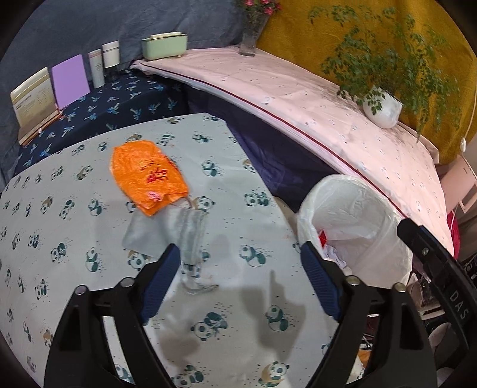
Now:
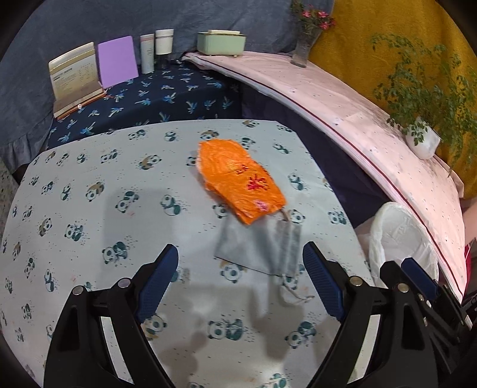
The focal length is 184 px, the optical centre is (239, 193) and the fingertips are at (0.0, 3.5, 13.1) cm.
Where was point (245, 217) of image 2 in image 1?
[144, 208]
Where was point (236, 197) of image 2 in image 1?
[133, 191]
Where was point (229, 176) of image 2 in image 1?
[133, 173]
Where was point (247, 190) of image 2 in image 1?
[145, 184]
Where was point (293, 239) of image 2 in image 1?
[192, 226]
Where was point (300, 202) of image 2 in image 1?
[211, 188]
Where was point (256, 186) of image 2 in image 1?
[154, 179]
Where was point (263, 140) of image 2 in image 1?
[183, 133]
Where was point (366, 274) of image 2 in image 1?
[295, 258]
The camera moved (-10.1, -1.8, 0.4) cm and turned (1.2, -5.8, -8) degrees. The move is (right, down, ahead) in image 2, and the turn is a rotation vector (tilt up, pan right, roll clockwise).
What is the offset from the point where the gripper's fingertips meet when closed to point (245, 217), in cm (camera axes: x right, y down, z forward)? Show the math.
Same point in image 1: (144, 208)
Lens distortion: too large to triangulate
Depth ~ 20.8 cm
Right of the camera = (x - centre x) * depth / focal length = (245 - 239) * 20.8 / 184 = 0.7 cm
Down from the camera = (y - centre y) * depth / focal length = (217 - 193) * 20.8 / 184 = 2.7 cm
From the fingertips = (right, down, depth) - fingertips = (0.7, 2.7, 20.8) - (0.0, 3.5, 13.1) = (0.7, -0.8, 7.7) cm
Between the fingers? no
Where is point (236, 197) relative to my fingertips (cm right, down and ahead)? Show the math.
Same point in image 1: (133, 191)
Lens distortion: too large to triangulate
Depth ~ 20.1 cm
Right of the camera = (x - centre x) * depth / focal length = (236 - 239) * 20.1 / 184 = -0.3 cm
Down from the camera = (y - centre y) * depth / focal length = (197 - 193) * 20.1 / 184 = 0.4 cm
From the fingertips = (right, down, depth) - fingertips = (-0.3, 0.4, 20.1) - (0.0, 3.5, 13.1) = (-0.3, -3.1, 7.0) cm
Between the fingers? no
